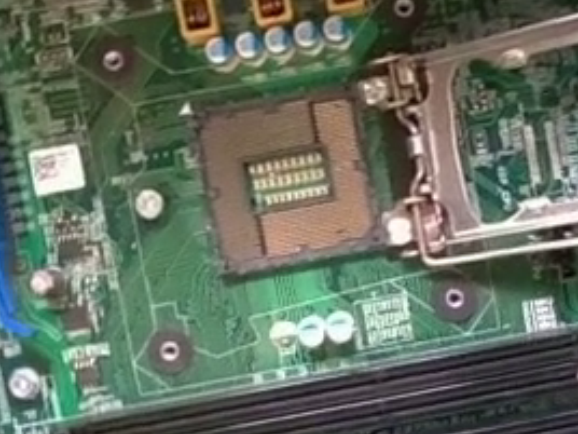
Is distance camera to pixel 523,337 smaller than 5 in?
No.
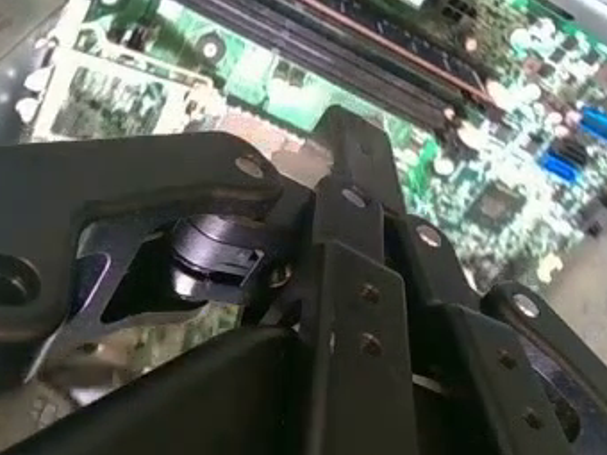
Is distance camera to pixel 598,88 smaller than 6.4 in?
No.
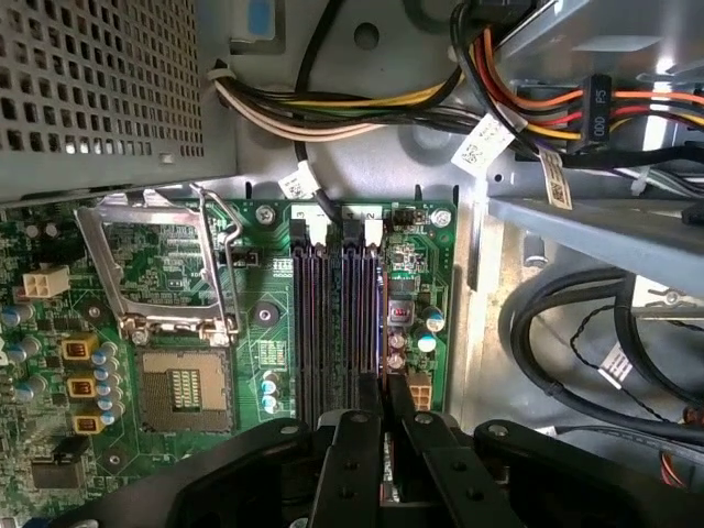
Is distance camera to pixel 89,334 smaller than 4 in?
No.
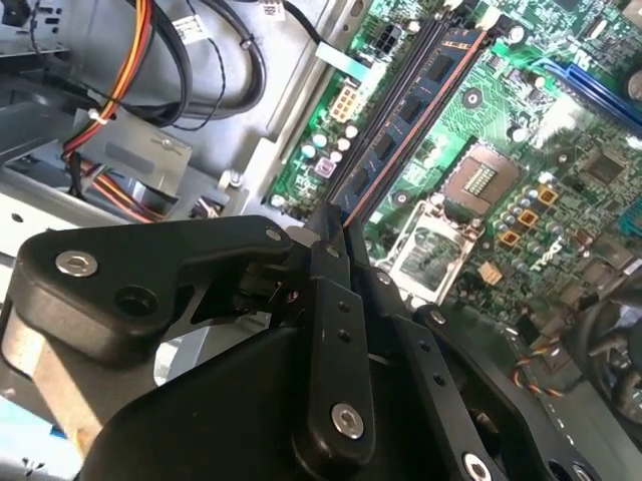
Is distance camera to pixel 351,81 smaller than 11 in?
Yes.
